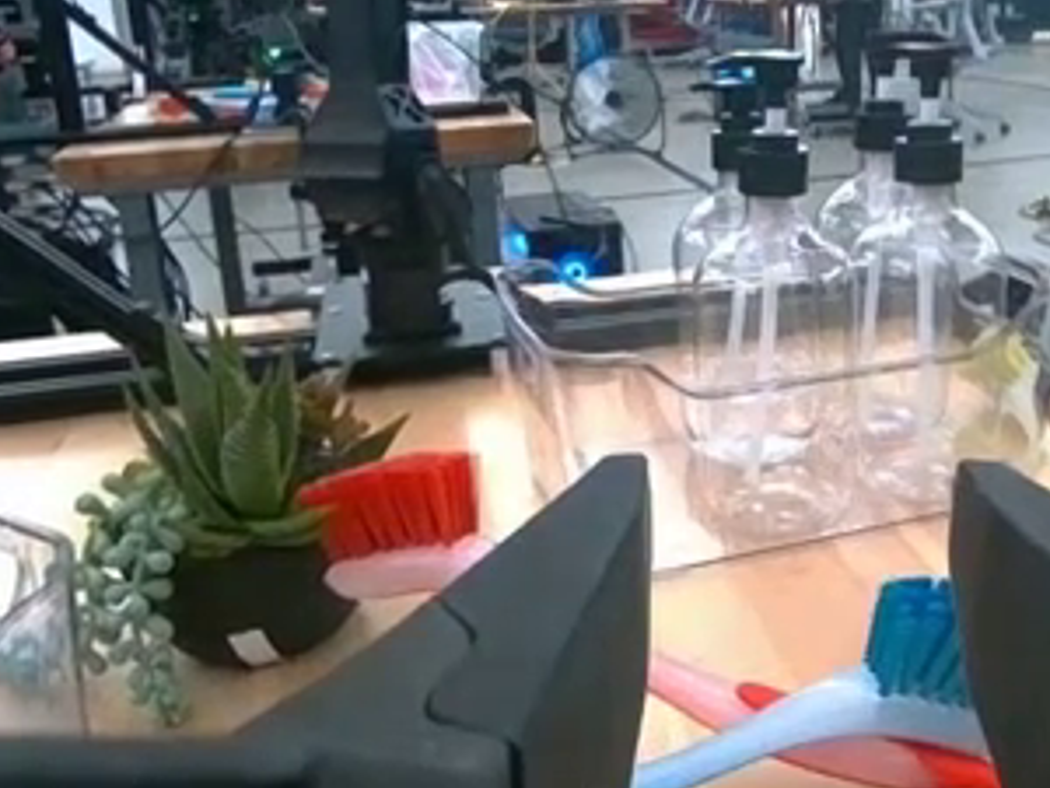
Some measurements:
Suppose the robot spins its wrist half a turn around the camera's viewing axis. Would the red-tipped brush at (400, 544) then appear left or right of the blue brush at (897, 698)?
Right.

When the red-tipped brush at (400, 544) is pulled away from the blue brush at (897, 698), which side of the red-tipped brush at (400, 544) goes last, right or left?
Right.

